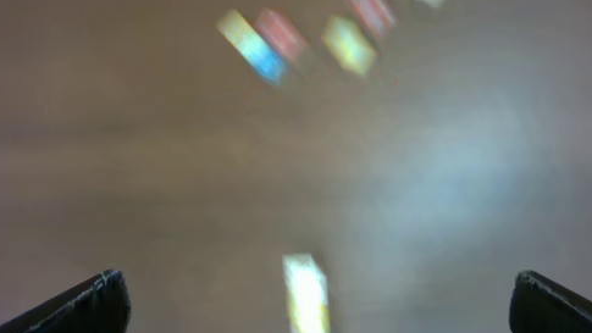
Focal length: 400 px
<question>Give the depth of pixel (371,66) relative to the camera. (in centimetres)</question>
<answer>42.8</answer>
<question>Along the viewing direction, how far away is the blocks seen at (308,307) in centimetres?</question>
<answer>38.9</answer>
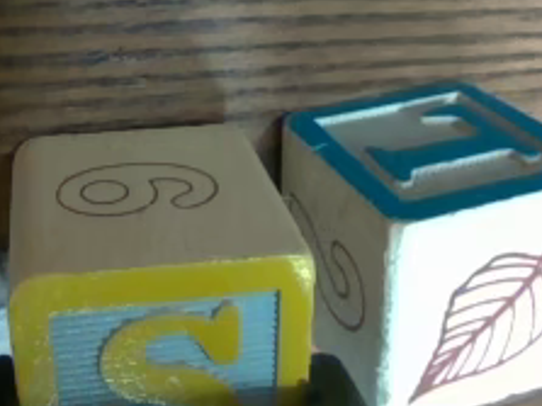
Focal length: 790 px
<question>Give the depth of the red leaf drawing seen at (475,290) relative to the camera. (in centimetres)</question>
<answer>9.5</answer>
<question>Along the viewing direction, how far away is pixel (356,171) in centimetres?</question>
<answer>9.6</answer>
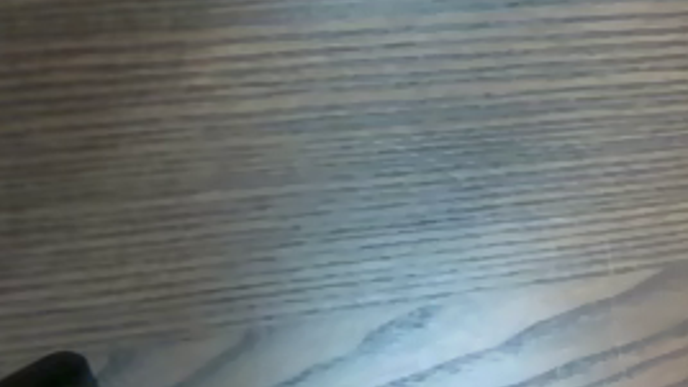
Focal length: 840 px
<question>Give the depth of pixel (602,324) relative to the camera. (in centimetres)</question>
<answer>24.4</answer>
<question>Along the viewing direction, how far away is pixel (430,196) in centimetres?</question>
<answer>22.4</answer>
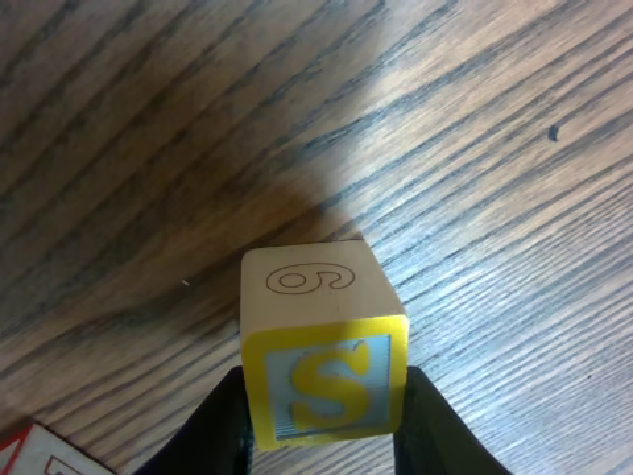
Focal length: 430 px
<question>Give the depth of pixel (164,346) relative to the camera. (in centimetres)</question>
<answer>10.6</answer>
<question>Along the viewing direction, how far away is the counter seen at (530,198) in centimetres?</question>
<answer>10.4</answer>
